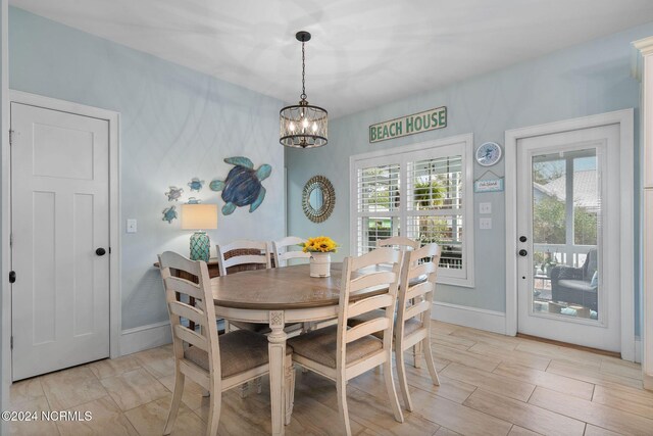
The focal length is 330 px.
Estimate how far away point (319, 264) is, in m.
2.273
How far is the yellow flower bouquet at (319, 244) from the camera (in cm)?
219.1
